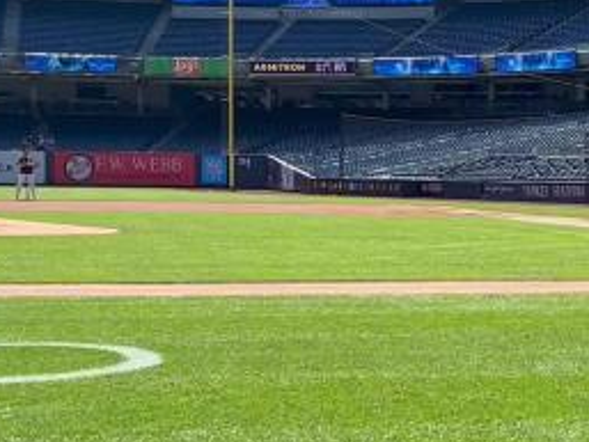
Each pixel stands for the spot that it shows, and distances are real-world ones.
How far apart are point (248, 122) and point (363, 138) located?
377 inches

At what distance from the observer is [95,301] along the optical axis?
13.0m

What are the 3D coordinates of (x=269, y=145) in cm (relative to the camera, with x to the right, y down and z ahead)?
(-139, -431, 7112)

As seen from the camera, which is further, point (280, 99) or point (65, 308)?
point (280, 99)

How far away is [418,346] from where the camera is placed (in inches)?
370

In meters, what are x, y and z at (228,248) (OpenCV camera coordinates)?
(-1.13, 0.48, 21.61)

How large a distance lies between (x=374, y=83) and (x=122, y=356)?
64885mm

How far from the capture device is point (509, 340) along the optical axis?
9.86 metres

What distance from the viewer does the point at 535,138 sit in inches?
2284

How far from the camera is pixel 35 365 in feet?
28.3

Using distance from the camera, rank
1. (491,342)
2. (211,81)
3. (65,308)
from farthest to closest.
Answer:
1. (211,81)
2. (65,308)
3. (491,342)

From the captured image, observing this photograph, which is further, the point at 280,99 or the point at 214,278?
the point at 280,99

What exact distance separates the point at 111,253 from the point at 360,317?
31.0 feet

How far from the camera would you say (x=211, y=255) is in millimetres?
19882

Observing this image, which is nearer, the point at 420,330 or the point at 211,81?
the point at 420,330

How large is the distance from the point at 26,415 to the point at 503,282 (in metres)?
9.21

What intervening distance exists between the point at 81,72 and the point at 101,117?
5.92 m

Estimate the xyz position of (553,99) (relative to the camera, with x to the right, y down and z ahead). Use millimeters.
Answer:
(14421, -6811, 67822)

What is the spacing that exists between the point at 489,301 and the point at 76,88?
6658cm

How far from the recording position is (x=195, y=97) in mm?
77108

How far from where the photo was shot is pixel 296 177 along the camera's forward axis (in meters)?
61.3

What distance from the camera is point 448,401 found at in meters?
7.15

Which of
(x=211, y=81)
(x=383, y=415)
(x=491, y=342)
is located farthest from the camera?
(x=211, y=81)
